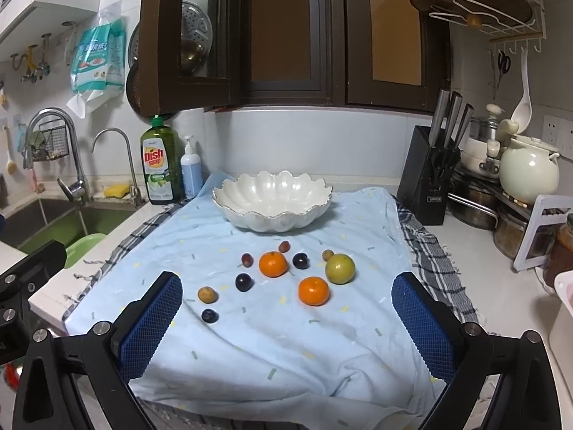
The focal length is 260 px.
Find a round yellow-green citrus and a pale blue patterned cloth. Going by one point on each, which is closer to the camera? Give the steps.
Round yellow-green citrus: at (340, 268), depth ≈ 38.1 cm
Pale blue patterned cloth: at (283, 348), depth ≈ 27.4 cm
Compare the depths: 27.4 < 38.1
Closer: pale blue patterned cloth
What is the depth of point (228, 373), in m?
0.239
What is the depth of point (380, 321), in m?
0.311
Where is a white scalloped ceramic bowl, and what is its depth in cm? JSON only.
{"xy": [273, 206], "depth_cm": 66.7}
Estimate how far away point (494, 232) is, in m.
0.480
